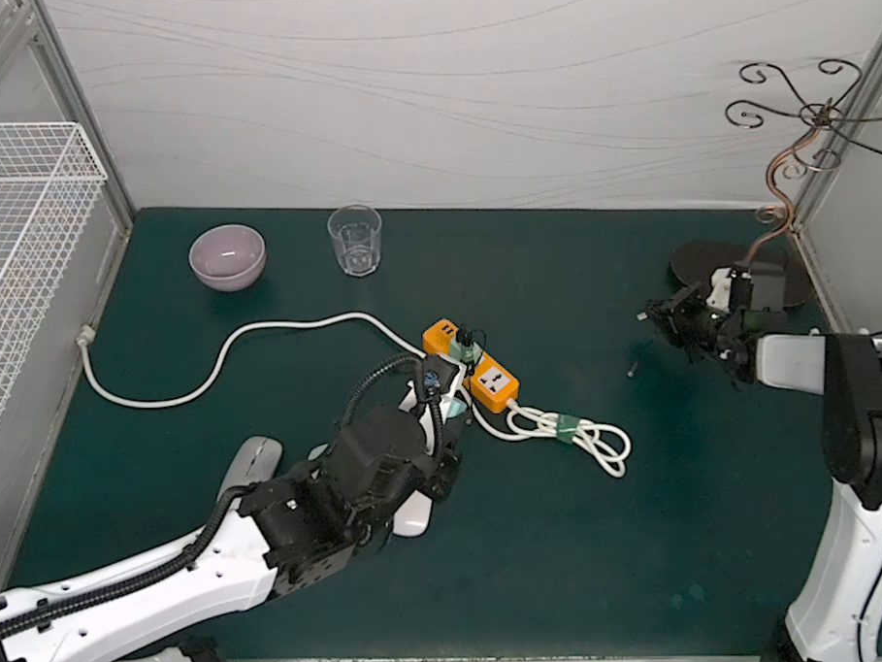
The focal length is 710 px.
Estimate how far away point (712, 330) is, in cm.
91.8
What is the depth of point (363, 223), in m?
1.154
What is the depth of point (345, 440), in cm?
57.1
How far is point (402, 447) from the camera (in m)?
0.578
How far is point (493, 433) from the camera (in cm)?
96.9
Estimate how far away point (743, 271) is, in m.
0.862
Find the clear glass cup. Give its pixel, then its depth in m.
(355, 230), 1.159 m
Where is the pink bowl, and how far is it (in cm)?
(227, 257), 113.0 cm
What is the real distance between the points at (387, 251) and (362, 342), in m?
0.166
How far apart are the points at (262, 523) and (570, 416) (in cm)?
51.0
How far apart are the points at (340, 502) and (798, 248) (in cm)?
95.9
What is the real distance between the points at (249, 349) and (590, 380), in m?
0.515
